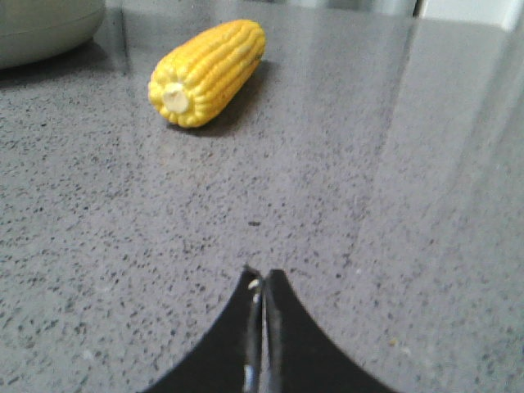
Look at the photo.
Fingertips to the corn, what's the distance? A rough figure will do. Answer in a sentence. It's 17 cm.
